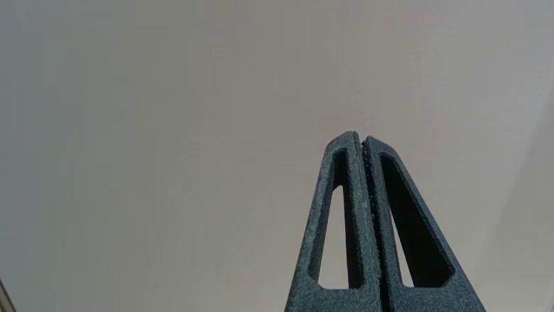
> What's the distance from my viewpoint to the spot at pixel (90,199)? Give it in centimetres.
69.9 centimetres.
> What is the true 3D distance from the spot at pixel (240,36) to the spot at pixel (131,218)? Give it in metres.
0.340 metres.
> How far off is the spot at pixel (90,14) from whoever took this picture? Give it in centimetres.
54.3 centimetres.
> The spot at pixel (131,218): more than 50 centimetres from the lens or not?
Yep.
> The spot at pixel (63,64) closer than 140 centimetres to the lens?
Yep.
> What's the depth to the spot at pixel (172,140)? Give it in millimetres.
619 millimetres.
